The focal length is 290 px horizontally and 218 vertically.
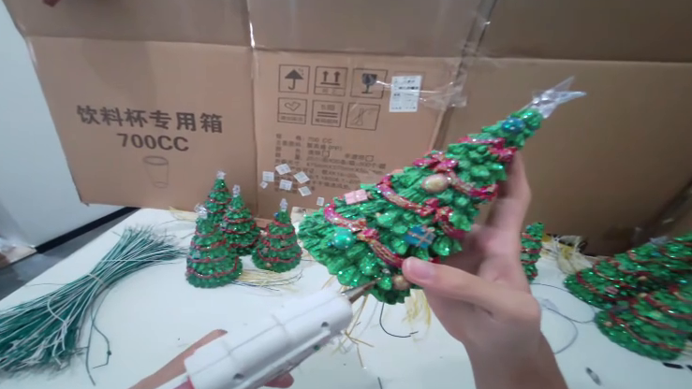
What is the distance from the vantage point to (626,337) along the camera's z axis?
49.5 centimetres

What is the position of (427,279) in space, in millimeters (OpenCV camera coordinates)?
(43, 60, 163)

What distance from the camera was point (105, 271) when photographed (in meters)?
0.47

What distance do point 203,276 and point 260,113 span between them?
437mm

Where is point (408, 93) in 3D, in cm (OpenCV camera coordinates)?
(11.2, -24.5, 54.8)

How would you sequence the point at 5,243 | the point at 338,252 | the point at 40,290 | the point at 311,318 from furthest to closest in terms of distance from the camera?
the point at 5,243 > the point at 40,290 > the point at 338,252 > the point at 311,318

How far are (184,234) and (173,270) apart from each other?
0.14 metres

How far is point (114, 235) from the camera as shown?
0.59m

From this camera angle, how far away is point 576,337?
50.3 centimetres

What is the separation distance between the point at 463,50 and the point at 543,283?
0.61m

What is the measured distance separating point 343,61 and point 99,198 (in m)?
0.76

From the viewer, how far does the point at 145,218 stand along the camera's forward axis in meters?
0.65

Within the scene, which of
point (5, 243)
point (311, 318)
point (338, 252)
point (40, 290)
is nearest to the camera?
point (311, 318)

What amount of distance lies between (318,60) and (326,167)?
274mm

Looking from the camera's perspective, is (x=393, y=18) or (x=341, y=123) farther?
(x=341, y=123)

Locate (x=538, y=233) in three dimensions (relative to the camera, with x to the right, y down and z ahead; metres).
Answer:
(0.349, 0.095, 0.573)

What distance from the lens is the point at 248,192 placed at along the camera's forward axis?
0.71m

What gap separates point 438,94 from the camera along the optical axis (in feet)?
1.76

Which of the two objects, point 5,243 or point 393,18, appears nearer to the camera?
point 393,18

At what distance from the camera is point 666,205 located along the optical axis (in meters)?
0.66

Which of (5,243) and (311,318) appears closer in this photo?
(311,318)

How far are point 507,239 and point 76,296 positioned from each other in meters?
0.58

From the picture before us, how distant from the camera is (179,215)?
0.71 metres
